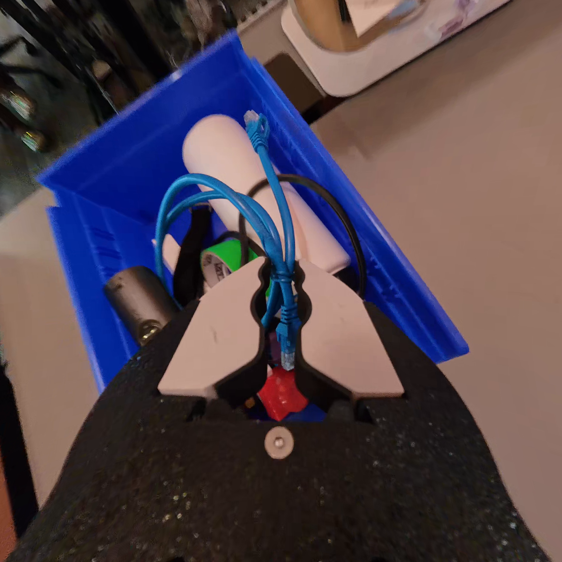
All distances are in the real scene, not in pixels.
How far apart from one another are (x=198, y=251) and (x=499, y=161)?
1.005 ft

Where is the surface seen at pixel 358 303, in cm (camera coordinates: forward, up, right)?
(9.3, -0.9, 3.0)

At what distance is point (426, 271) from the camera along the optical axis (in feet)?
0.736

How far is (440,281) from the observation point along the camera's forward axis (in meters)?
0.220

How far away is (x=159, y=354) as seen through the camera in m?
0.072

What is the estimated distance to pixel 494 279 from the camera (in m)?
0.211

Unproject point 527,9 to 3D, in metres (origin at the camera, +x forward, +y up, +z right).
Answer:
(0.243, 0.279, 0.254)

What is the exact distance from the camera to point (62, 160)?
208 millimetres

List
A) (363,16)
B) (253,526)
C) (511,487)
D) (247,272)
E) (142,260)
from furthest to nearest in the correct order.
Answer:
1. (142,260)
2. (511,487)
3. (363,16)
4. (247,272)
5. (253,526)

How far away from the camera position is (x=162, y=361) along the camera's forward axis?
0.229 feet

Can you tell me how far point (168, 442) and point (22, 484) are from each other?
41.4cm

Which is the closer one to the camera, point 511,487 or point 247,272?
point 247,272

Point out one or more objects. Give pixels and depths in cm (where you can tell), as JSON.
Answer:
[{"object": "dark metal cylinder", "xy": [136, 293], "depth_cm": 18.6}, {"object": "green tape roll", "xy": [225, 253], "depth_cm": 18.4}, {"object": "cluttered blue bin", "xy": [128, 159], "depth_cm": 23.1}, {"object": "bundled blue network cable", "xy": [281, 274]}, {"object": "pale cylinder", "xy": [219, 159], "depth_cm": 20.7}, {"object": "red block", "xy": [281, 395], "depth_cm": 17.1}]

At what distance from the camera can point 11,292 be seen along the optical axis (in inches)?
13.18

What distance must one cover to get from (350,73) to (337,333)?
326 mm

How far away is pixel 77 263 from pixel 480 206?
14.29 inches

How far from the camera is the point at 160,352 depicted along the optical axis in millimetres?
73

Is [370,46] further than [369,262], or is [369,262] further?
[370,46]
